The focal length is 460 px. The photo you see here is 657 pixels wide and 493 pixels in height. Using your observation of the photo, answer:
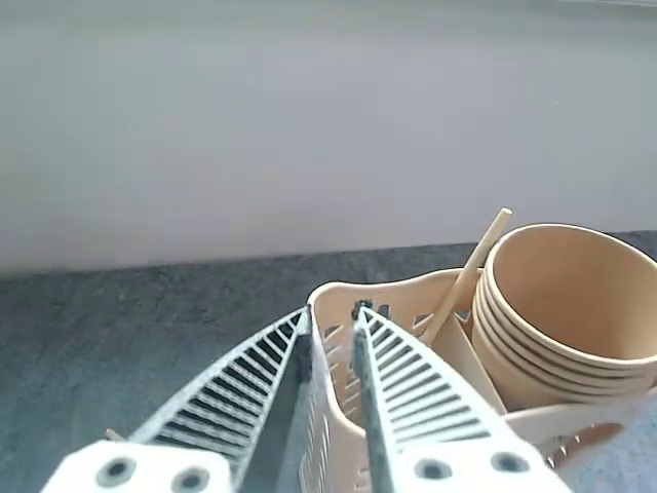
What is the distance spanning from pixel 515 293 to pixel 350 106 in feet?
0.678

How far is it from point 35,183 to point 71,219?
0.131ft

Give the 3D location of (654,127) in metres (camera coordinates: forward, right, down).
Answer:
(0.436, 0.307, -0.111)

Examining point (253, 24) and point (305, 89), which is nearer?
point (253, 24)

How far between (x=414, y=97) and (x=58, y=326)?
34.1cm

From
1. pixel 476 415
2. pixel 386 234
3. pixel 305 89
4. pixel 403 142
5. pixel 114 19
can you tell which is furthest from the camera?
pixel 386 234

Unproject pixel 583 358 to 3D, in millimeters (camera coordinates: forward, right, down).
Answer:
(154, 85, 37)

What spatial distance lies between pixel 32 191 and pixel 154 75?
0.468 feet

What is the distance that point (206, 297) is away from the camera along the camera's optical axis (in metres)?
0.408

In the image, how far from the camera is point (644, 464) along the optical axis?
315 millimetres

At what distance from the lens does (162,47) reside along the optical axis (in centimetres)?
31.3

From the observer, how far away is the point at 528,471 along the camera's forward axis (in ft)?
0.238

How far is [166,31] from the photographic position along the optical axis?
0.307m

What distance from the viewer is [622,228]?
1.710ft

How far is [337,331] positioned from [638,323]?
0.422 ft

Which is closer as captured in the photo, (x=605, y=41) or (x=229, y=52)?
(x=229, y=52)

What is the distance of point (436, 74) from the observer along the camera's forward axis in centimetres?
36.1

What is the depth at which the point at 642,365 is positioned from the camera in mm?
154

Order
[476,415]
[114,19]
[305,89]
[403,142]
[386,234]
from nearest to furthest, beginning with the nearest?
[476,415]
[114,19]
[305,89]
[403,142]
[386,234]

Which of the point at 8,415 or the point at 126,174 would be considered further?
the point at 126,174

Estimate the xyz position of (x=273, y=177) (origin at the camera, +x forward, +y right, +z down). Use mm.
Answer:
(396, -47, -59)

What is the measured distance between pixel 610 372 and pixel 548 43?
0.295m

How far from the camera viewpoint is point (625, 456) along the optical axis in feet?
1.047
